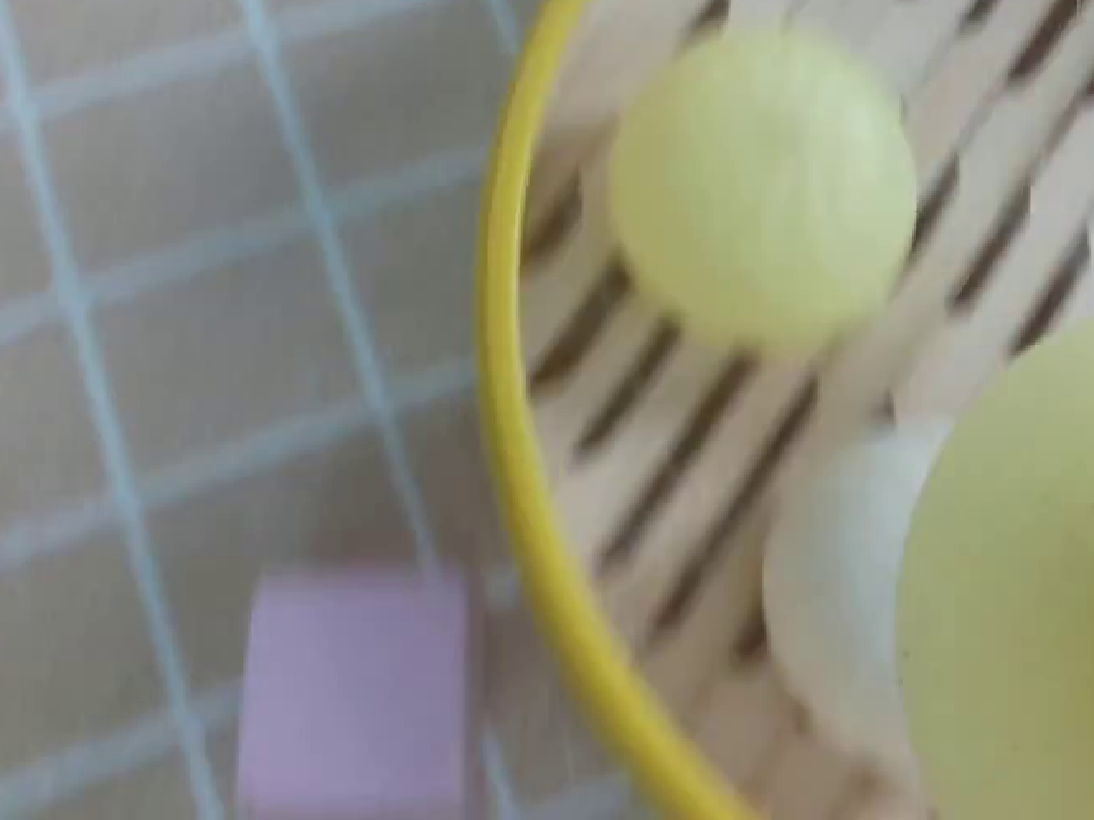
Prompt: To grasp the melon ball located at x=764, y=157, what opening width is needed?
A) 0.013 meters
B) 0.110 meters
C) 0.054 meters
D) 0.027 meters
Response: C)

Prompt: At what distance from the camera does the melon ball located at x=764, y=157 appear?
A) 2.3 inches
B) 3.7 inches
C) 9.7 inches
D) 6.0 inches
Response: C)

